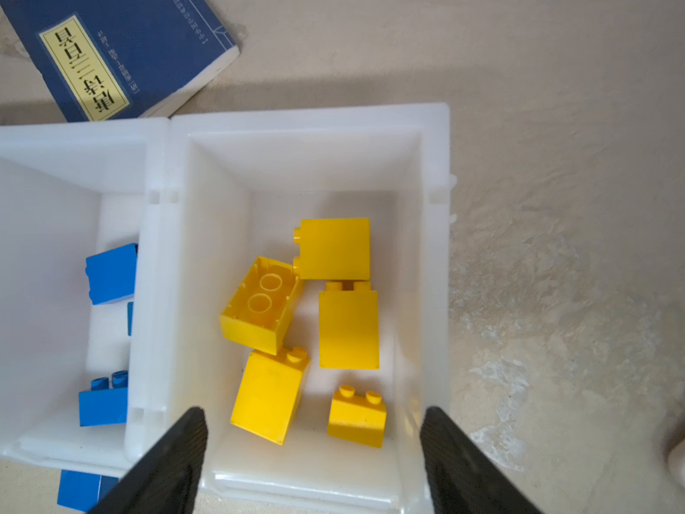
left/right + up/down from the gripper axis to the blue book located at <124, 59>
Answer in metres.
0.139 m to the left; 0.113 m up

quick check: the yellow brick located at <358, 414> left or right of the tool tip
Right

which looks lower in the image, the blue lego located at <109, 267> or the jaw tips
The jaw tips

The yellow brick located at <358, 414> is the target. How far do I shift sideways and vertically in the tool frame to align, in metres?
0.026 m to the right; 0.062 m down

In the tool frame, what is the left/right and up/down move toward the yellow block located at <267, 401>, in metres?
0.024 m to the left; 0.050 m down

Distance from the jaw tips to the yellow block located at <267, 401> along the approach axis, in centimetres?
Approx. 5.0 cm

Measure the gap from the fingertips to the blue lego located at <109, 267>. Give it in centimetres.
Approx. 18.1 cm

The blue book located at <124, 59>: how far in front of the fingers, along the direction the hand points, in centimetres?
Approx. 20.0 cm

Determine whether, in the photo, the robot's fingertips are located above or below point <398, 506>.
Above

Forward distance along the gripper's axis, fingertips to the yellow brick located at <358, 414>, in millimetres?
Approx. 52 mm

